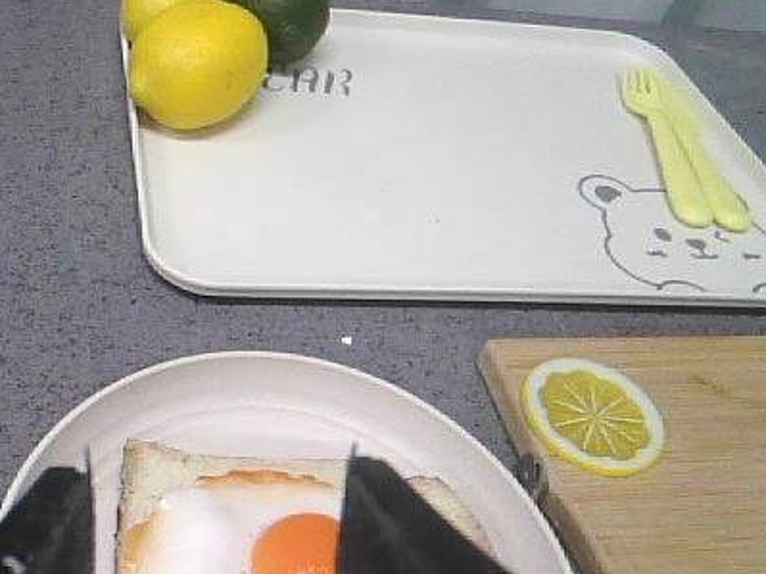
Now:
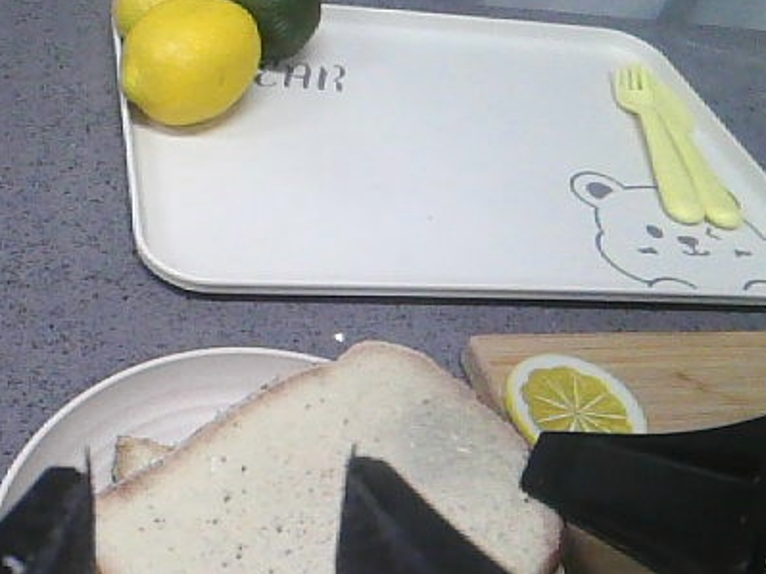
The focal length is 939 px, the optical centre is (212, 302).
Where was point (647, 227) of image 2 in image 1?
[656, 230]
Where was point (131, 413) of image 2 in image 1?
[139, 417]
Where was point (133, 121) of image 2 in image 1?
[141, 126]
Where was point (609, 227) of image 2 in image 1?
[617, 230]
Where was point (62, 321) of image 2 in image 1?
[70, 325]
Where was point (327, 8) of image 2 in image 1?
[334, 12]
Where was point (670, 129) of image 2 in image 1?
[679, 132]
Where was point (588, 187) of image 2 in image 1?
[596, 190]
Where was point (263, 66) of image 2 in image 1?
[271, 70]
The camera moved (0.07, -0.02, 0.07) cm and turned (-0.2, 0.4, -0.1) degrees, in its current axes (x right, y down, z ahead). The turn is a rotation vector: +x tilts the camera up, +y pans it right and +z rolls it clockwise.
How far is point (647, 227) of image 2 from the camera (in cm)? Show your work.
Match in image 1: (656, 230)
Lens distortion: small
Corrected for the turn = (656, 230) rotated by (0.2, -0.4, 0.1) degrees = (648, 228)
Disparity in x = 648 - 647 = 1 px, too small to triangulate
Depth ~ 51.6 cm
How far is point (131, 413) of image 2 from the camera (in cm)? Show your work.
Match in image 1: (139, 417)
Lens distortion: small
Corrected for the turn = (139, 417) rotated by (0.2, -0.4, 0.1) degrees = (132, 414)
Disparity in x = 132 - 131 = 1 px, too small to triangulate
Depth ~ 35.9 cm
